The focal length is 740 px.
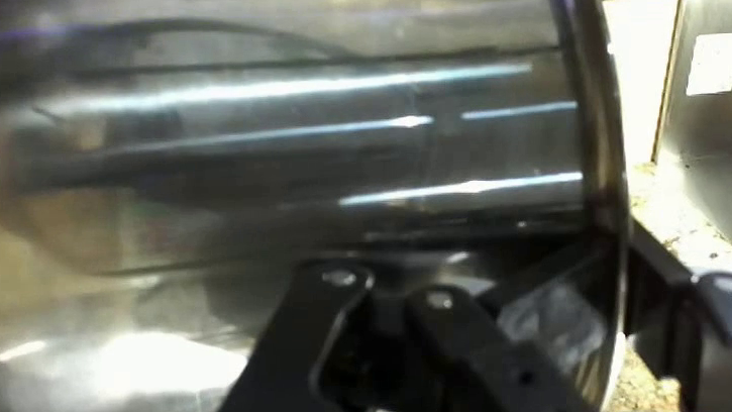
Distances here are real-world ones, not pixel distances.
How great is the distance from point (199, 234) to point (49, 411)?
41 mm

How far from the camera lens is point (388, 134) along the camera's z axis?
0.135 m

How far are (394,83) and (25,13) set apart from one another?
0.205 feet

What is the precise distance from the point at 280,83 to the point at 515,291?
2.18 inches

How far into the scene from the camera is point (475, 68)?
13.7 cm

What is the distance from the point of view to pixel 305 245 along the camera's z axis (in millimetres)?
137

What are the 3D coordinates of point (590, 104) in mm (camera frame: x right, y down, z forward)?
(43, -20, 138)

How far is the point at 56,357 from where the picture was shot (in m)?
0.138

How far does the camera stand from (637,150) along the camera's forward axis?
111.3cm

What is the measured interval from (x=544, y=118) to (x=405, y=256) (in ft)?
0.123

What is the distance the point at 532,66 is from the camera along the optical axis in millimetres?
139

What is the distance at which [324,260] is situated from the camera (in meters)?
0.136

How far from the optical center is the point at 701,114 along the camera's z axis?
108.4 cm

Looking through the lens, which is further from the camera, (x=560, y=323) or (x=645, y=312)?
(x=645, y=312)

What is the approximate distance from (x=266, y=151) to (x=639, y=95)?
103.3 cm

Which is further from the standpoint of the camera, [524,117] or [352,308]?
[524,117]

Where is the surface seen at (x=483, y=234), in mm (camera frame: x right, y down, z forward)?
(22, 5, 139)

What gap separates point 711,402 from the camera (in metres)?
0.112

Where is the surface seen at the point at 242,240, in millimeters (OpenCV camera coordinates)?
(-21, 6, 136)
